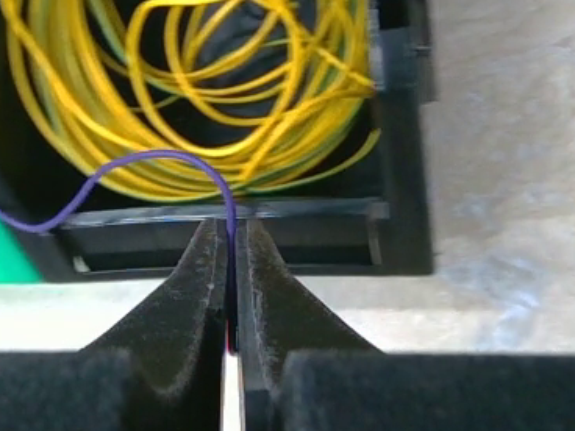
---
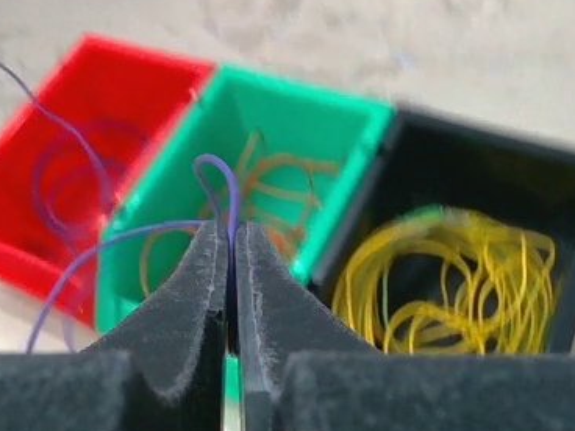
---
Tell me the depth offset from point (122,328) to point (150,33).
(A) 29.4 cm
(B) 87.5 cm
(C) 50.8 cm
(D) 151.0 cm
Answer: C
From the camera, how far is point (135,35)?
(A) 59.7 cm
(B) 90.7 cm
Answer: A
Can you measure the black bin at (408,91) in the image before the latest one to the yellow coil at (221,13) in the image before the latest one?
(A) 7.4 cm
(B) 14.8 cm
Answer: A
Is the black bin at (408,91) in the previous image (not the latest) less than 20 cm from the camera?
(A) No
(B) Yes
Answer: B
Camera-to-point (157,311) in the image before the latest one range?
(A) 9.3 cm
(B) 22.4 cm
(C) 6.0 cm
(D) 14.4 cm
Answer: A
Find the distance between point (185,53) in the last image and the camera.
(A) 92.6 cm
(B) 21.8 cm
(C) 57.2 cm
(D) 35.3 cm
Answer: C
